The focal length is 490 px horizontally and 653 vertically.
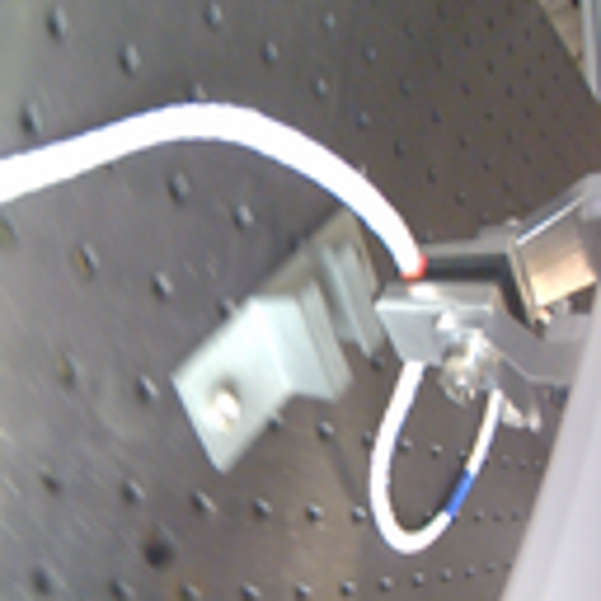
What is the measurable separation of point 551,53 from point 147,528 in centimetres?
37.6

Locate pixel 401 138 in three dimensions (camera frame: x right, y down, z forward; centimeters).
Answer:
(4.9, -5.6, 22.2)

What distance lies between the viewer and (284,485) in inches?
7.11

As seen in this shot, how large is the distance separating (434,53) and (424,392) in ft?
0.431

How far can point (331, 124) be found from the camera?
0.196 meters

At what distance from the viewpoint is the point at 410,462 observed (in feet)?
0.737

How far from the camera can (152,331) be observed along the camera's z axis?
0.494 feet

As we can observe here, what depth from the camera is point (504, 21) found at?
0.960 feet

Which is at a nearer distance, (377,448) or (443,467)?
(377,448)

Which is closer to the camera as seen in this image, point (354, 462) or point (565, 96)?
point (354, 462)

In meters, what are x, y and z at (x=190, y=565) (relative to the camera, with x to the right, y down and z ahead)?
(-0.036, 0.068, 0.157)

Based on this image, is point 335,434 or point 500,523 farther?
point 500,523

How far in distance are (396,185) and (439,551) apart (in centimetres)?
14.3

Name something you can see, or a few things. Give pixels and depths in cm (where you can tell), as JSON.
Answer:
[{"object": "cable", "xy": [190, 138]}, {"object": "fixture", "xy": [284, 354], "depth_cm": 16.9}]

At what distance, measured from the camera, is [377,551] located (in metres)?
0.212

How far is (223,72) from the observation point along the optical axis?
166 millimetres

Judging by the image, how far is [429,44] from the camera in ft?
0.784

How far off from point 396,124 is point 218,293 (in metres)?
0.109
